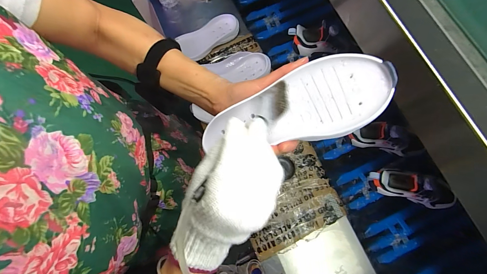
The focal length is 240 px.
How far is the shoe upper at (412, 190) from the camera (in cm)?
58.0
